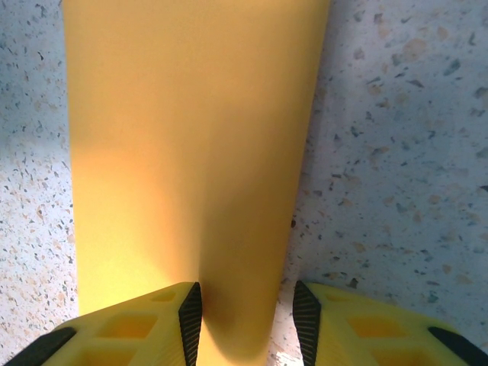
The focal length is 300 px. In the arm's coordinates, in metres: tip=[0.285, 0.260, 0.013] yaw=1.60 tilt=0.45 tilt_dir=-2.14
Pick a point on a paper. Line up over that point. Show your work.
Paper: at (190, 152)
Going straight down, the gripper lands at: (250, 295)
Gap right in the picture ≈ -0.019 m
Gap up in the picture ≈ 0.045 m
Picture right, in the arm's axes = (cos(yaw), sin(yaw)) = (cos(1.60), sin(1.60)) = (-0.029, 1.000)
Picture up, in the arm's axes = (-sin(yaw), cos(yaw)) = (-1.000, -0.029)
Move = gap right × picture right + gap up × picture up = -0.019 × (-0.029, 1.000) + 0.045 × (-1.000, -0.029) = (-0.044, -0.020) m
New position = tip + move = (0.285, 0.260) + (-0.044, -0.020) = (0.241, 0.240) m
Distance to move = √((-0.044)² + (-0.020)²) = 0.048 m
Lined up already (within 0.02 m)? 0.048 ≥ 0.02, so no
